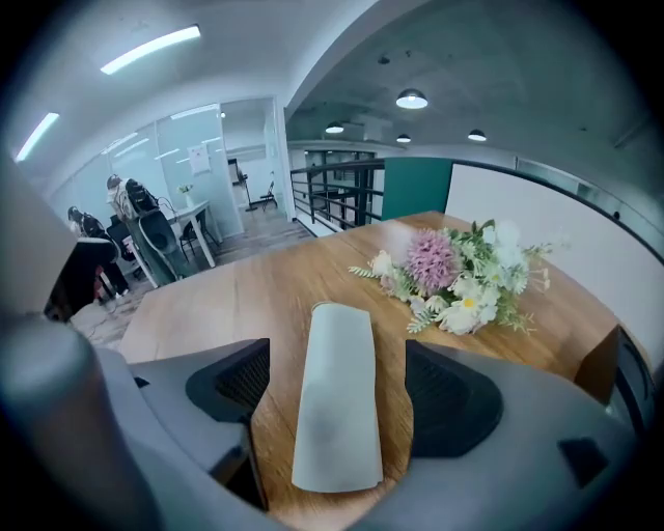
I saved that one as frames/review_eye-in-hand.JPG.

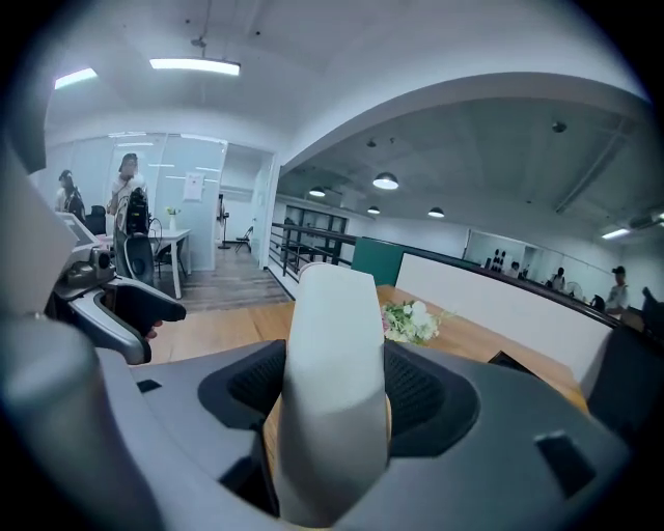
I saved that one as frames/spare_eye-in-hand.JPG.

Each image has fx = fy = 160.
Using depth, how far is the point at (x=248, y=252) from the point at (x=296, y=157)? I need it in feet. roughly 10.2 ft
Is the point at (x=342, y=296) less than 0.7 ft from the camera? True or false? True.
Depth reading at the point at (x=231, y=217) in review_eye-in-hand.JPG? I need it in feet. Looks like 8.1 ft.
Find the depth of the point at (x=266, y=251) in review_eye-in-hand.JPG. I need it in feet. It's roughly 6.6 ft from the lens.
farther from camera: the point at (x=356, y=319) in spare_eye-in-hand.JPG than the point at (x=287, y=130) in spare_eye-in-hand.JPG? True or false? False.
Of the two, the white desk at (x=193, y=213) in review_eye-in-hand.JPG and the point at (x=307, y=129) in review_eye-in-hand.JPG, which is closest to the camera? The white desk at (x=193, y=213) in review_eye-in-hand.JPG, it seems.
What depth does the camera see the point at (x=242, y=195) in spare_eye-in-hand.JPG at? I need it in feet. About 14.3 ft.
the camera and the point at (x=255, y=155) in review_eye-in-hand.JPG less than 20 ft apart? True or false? True.
